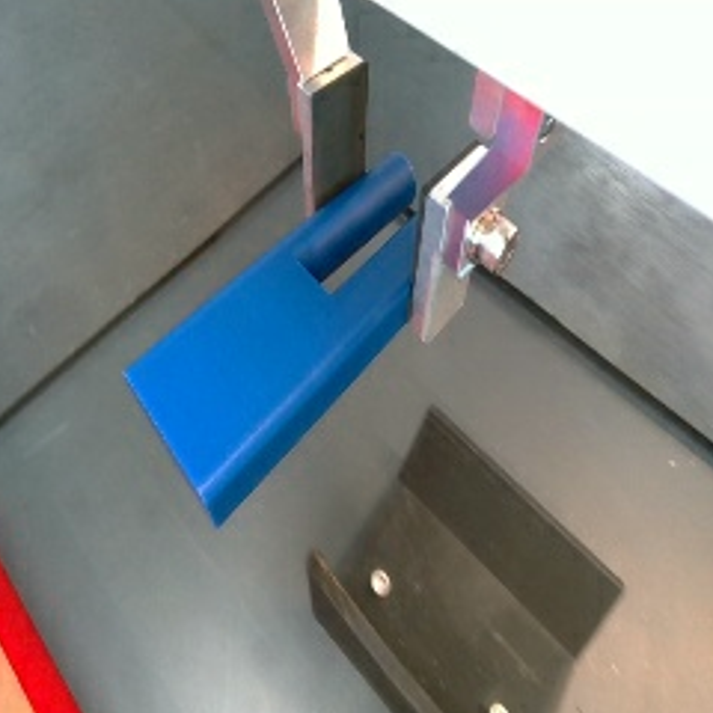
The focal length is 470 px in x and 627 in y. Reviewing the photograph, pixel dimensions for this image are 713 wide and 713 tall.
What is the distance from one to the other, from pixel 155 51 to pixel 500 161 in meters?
0.32

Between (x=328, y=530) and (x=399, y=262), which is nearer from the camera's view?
(x=399, y=262)

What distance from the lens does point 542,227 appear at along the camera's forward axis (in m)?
0.34

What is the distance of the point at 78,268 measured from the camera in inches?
12.27

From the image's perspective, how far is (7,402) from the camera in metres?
0.29

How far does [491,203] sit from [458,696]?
0.660 feet

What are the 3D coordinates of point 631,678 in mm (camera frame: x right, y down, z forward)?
(147, 129, 249)

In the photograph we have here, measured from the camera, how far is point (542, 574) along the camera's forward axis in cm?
25.0

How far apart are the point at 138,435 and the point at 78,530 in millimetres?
53

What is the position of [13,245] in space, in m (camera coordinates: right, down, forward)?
(-0.218, -0.053, 0.290)

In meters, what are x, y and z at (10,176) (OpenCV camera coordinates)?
(-0.219, -0.085, 0.288)

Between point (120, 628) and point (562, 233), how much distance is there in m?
0.34

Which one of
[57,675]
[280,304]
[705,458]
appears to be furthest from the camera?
[705,458]

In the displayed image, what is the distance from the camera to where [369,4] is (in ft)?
1.29

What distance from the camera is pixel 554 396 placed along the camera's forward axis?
32.3 centimetres

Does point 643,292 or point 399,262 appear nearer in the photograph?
point 399,262

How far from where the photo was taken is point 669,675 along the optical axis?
251mm

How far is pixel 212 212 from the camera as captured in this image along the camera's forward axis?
36.4 cm

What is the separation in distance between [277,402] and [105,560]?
212 mm

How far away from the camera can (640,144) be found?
0.214 ft

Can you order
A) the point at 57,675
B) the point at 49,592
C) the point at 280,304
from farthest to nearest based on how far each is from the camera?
the point at 49,592
the point at 57,675
the point at 280,304

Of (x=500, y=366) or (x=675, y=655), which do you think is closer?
(x=675, y=655)

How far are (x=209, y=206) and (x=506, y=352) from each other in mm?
241
